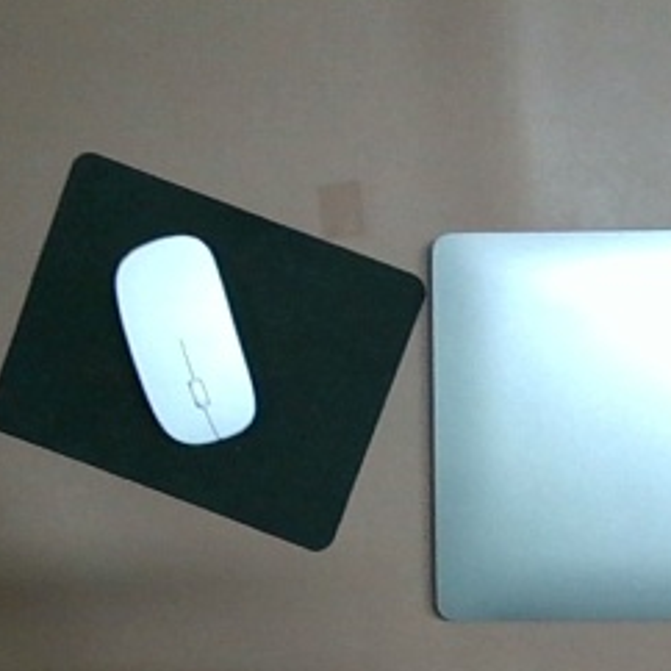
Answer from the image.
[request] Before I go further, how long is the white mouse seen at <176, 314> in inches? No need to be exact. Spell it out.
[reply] four inches
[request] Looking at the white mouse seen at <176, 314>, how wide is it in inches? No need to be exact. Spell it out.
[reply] two inches
